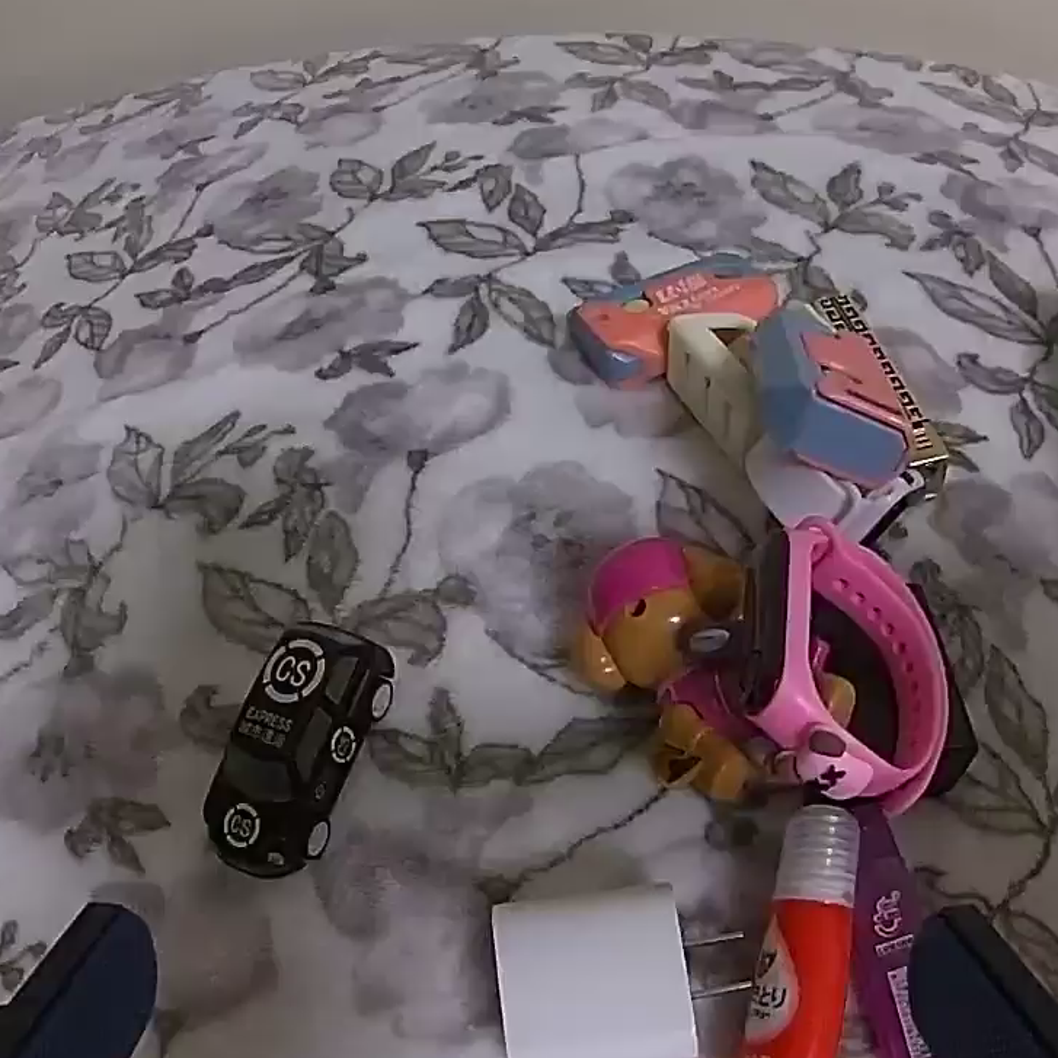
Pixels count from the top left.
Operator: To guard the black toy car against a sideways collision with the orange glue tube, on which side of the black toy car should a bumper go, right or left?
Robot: Right
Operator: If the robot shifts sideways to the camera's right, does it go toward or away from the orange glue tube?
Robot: Toward
